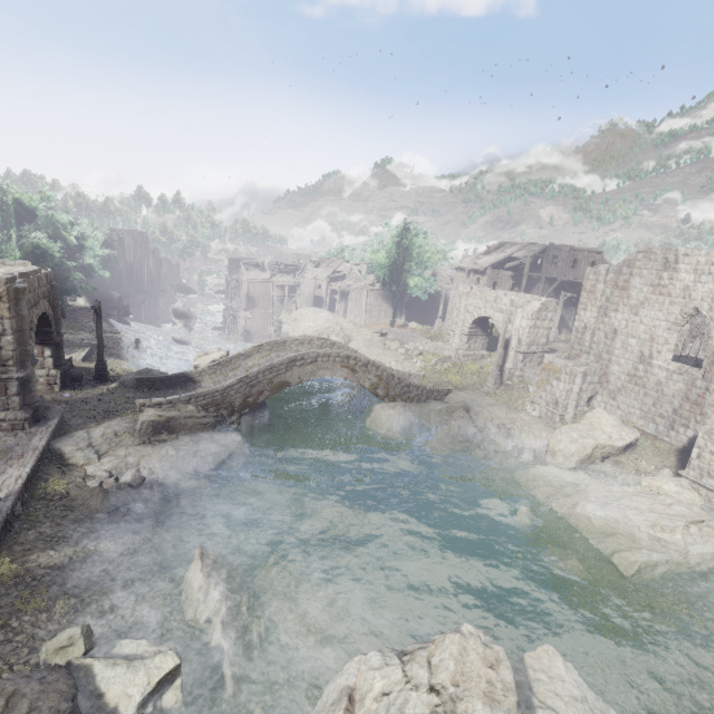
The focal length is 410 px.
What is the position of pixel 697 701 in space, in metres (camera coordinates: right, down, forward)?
(8.65, 8.76, 10.64)

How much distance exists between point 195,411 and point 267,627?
40.5 ft

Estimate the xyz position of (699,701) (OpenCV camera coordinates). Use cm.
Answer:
(868, 876, 1064)

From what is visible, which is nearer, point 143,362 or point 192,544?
point 192,544

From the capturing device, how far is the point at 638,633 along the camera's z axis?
41.1ft

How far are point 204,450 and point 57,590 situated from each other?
886 centimetres

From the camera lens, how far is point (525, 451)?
73.8ft

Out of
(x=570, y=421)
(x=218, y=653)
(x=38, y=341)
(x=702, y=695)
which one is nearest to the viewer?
(x=218, y=653)

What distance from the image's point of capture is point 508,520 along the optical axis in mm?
17593

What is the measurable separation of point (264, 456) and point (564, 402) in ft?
57.2

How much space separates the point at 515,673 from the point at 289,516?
31.8 ft

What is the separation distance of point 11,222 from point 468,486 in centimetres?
4685

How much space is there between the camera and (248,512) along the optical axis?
54.4ft

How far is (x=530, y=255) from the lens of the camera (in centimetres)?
4028

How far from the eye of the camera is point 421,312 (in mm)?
61294

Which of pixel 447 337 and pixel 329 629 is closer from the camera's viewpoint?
pixel 329 629

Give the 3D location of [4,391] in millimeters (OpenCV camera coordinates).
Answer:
(-13923, 1395, 16031)

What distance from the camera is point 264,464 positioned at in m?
20.4

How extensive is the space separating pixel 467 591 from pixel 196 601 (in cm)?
863

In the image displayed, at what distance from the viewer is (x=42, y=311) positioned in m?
19.0

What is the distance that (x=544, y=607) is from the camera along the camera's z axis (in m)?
13.4

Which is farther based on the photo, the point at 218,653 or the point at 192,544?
the point at 192,544

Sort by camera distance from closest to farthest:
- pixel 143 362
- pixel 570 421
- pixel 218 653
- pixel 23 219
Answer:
pixel 218 653
pixel 570 421
pixel 143 362
pixel 23 219
